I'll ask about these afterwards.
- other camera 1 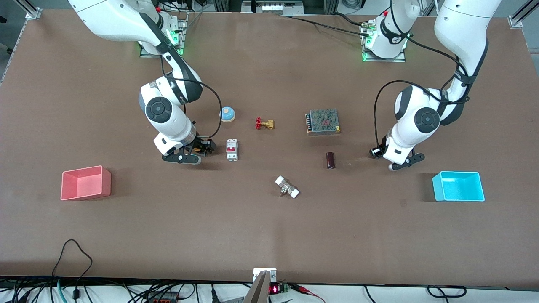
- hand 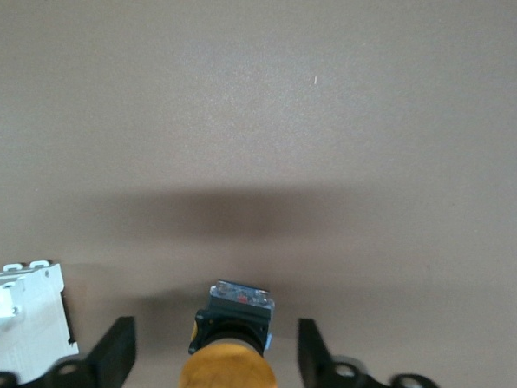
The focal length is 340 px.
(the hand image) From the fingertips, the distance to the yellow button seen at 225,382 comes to 38 mm.
